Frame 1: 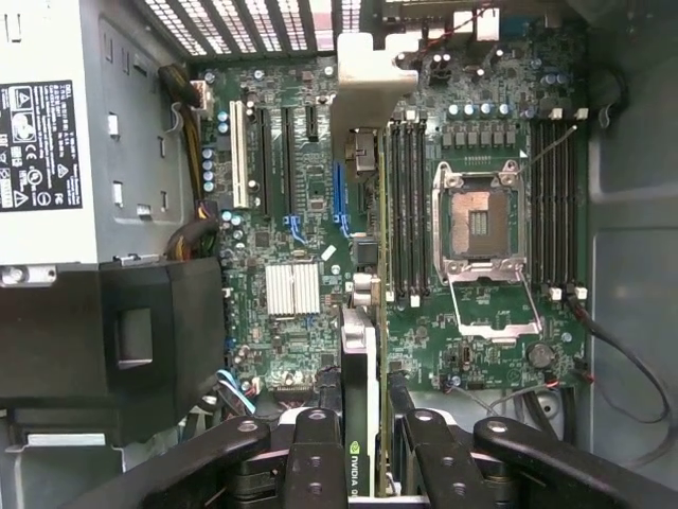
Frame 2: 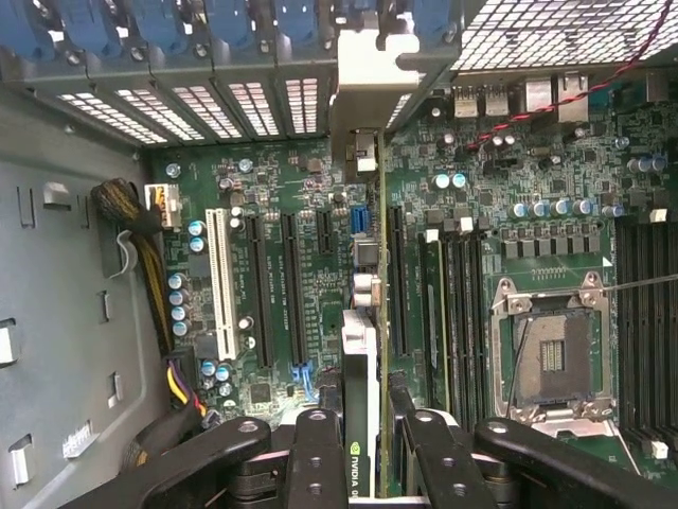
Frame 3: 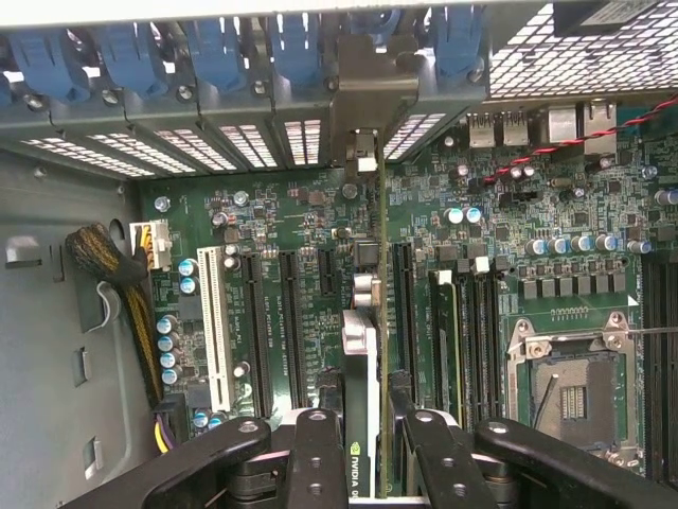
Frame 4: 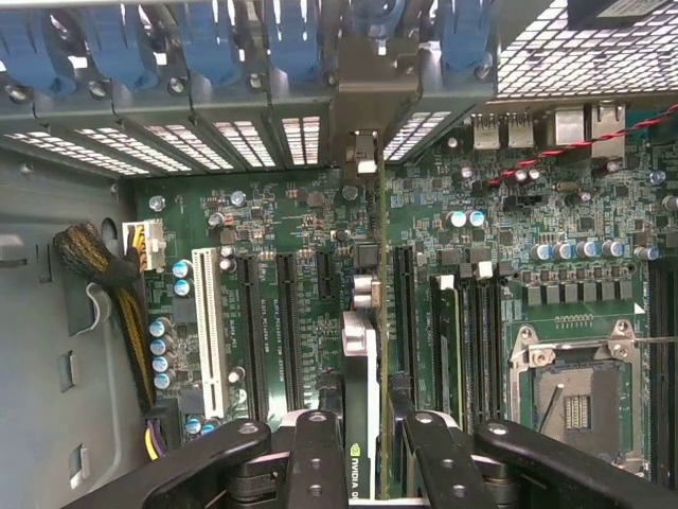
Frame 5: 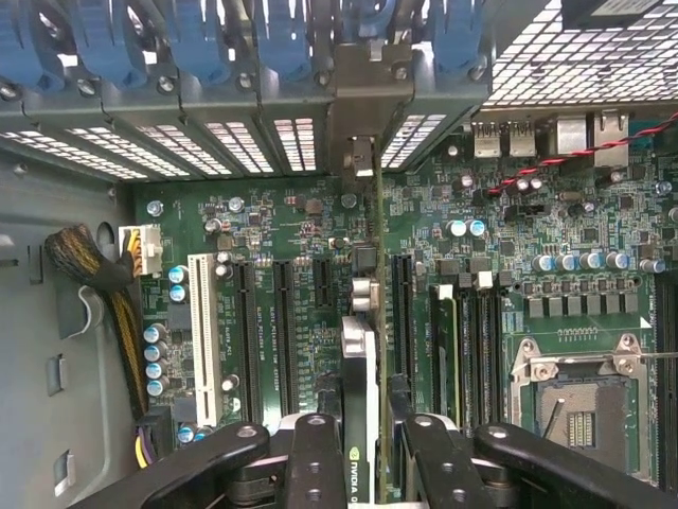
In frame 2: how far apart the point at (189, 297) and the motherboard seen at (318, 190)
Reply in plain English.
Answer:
My estimate is 99 mm.
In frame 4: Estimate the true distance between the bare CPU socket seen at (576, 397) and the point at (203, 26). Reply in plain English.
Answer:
They're about 251 mm apart.
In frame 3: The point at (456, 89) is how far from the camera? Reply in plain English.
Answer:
Maybe 119 mm.
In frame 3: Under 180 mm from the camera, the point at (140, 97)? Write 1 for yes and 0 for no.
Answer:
1
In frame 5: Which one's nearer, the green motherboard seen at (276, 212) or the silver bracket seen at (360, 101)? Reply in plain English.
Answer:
Should be the silver bracket.
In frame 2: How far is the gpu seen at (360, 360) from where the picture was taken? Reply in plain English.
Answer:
Depth: 136 mm.
